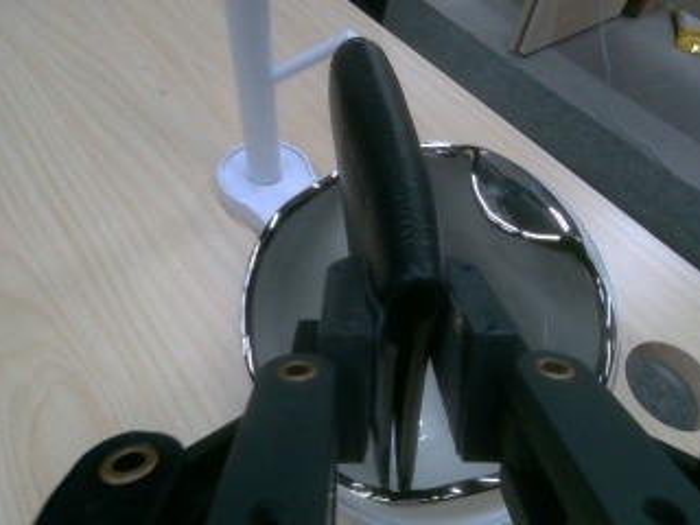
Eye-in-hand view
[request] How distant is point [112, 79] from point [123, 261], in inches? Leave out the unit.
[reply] 6.8
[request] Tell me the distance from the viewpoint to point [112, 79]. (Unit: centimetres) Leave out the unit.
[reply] 35.6
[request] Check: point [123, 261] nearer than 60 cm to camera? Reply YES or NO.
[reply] YES.
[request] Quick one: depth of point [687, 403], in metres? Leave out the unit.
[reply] 0.241
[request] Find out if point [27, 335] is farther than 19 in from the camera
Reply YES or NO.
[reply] NO.
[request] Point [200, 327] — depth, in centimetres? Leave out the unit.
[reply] 24.6
